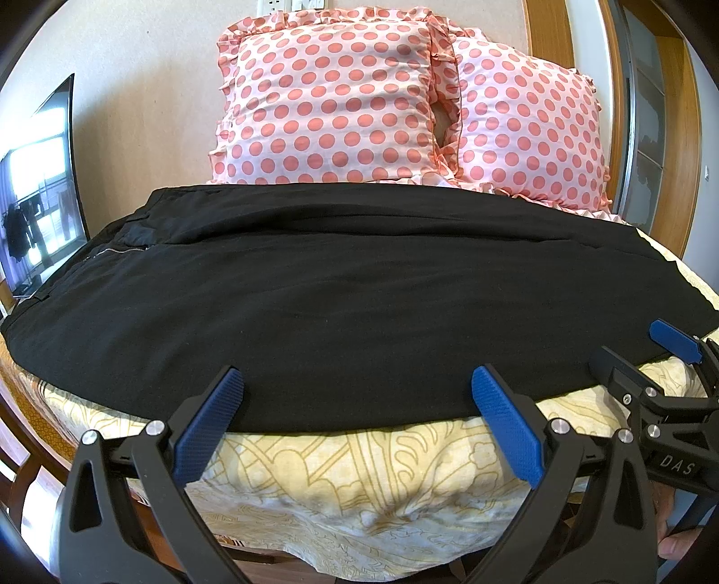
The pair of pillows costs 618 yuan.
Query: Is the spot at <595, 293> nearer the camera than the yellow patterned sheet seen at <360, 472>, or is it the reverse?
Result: The yellow patterned sheet seen at <360, 472>.
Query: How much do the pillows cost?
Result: The pair of pillows costs 618 yuan.
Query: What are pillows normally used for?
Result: Pillows are normally used to support the head while resting or sleeping.
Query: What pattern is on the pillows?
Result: The pillows have a polka dot pattern.
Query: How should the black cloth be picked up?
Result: Pinch it gently at an edge and lift slowly so it doesn't bunch up or snag.
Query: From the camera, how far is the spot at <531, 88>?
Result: Approximately 355mm.
